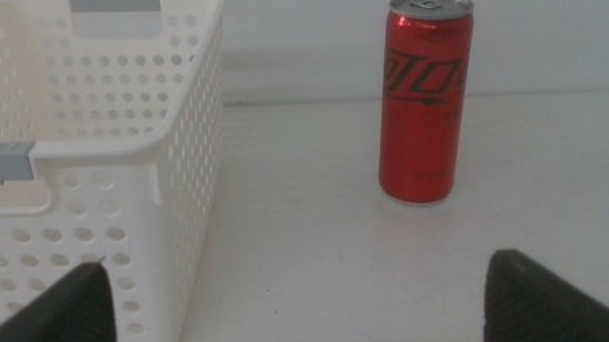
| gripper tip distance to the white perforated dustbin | 20 centimeters |
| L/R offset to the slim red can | 9 centimeters right |
